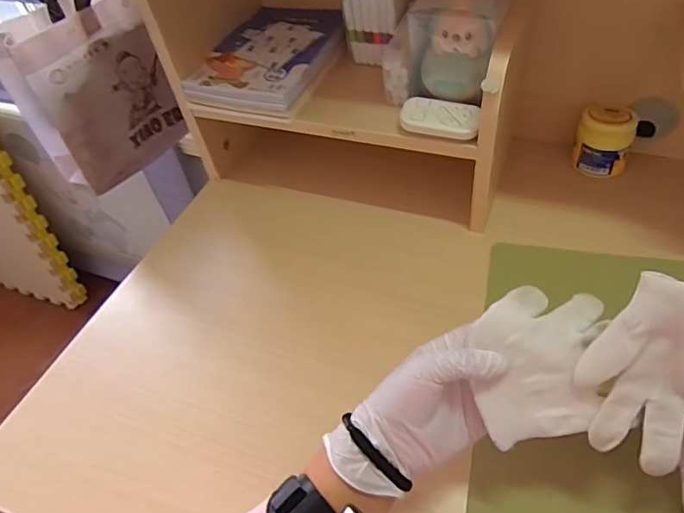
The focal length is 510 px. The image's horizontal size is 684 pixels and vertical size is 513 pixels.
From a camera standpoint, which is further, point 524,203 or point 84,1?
point 524,203

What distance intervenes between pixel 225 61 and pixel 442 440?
472 millimetres

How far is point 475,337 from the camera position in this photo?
362 mm

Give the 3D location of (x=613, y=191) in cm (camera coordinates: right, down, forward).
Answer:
(34.3, -8.2, 61.5)

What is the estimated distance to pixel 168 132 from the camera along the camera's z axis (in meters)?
0.720

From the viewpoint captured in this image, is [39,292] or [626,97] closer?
[626,97]

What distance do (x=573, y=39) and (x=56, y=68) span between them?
1.847ft

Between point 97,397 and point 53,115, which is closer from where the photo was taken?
point 97,397

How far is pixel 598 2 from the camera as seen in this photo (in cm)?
49.6

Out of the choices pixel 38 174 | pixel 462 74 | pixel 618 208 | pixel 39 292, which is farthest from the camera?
pixel 39 292

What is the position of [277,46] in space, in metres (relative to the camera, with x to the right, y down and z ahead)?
(-0.073, -0.242, 0.581)

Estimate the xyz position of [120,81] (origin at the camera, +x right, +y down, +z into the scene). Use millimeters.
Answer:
(-268, -214, 627)

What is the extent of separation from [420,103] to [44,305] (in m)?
1.395

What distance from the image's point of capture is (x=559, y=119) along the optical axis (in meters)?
0.594

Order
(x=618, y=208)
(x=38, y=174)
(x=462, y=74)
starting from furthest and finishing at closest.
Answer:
(x=38, y=174) → (x=618, y=208) → (x=462, y=74)

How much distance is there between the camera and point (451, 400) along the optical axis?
1.192 ft

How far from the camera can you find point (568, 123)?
1.948 feet

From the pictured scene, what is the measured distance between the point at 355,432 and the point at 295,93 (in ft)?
1.174

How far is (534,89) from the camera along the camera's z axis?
22.72 inches

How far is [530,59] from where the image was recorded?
55.7 centimetres

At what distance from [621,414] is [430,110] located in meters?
0.307

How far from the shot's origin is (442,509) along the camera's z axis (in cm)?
38.5

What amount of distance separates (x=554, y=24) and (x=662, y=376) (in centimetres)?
38.6
